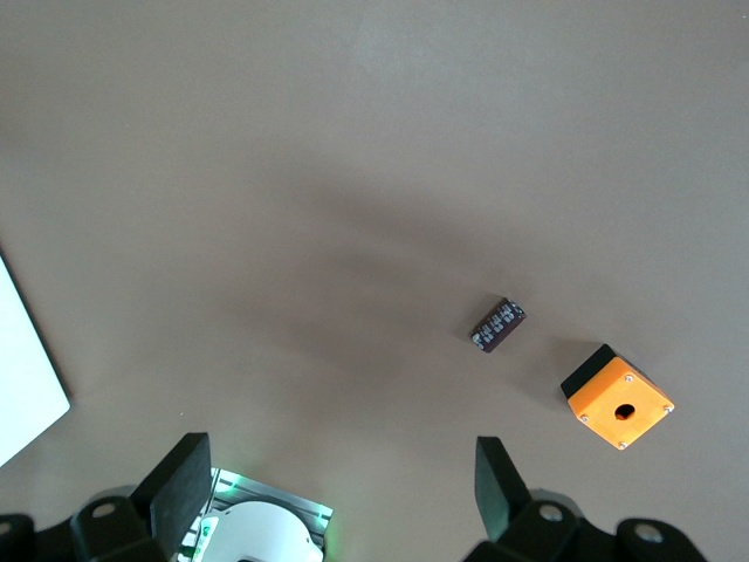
Q: my fingertips and the block at (612, 397): how far apart? (in mm) Number only.
A: 417
